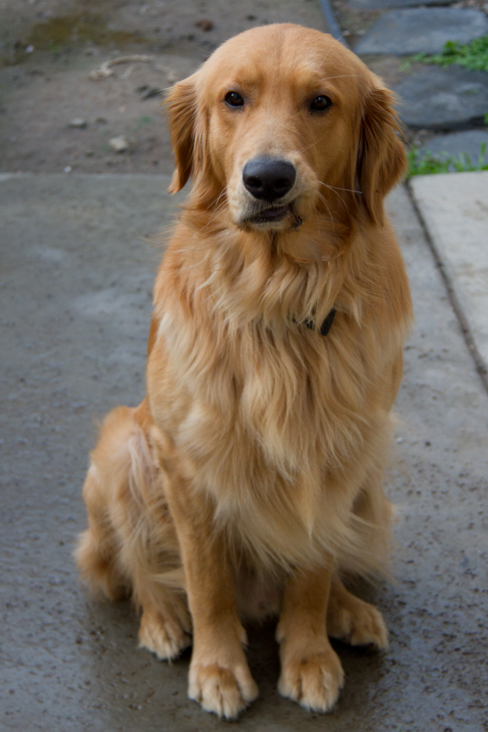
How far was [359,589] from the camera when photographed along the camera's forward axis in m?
2.38

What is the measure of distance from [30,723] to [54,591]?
1.54 ft

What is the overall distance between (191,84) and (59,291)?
6.11ft

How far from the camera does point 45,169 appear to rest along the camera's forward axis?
15.4ft

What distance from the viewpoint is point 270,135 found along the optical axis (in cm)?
165

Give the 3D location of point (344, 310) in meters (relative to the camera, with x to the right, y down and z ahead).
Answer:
(0.26, -0.14, 1.84)

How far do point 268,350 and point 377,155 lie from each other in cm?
61

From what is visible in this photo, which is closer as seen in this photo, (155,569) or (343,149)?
(343,149)

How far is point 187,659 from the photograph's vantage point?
7.08 ft

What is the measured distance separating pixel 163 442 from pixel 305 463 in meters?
0.40

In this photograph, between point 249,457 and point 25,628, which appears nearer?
point 249,457

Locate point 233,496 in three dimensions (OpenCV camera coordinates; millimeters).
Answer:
(-29, 344, 1852)

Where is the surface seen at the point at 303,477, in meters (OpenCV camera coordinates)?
(0.15, 0.29, 1.83)

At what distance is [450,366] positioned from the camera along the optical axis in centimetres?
312

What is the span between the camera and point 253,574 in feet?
7.22

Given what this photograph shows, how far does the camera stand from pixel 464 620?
86.4 inches

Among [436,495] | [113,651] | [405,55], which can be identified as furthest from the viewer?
[405,55]

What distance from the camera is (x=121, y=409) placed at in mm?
2389

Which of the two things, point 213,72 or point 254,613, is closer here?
point 213,72

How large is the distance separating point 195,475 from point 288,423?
29 centimetres

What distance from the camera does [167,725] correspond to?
1.93 m

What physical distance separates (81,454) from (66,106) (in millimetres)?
3551

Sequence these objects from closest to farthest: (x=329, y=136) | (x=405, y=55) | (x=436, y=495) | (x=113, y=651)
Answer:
(x=329, y=136)
(x=113, y=651)
(x=436, y=495)
(x=405, y=55)
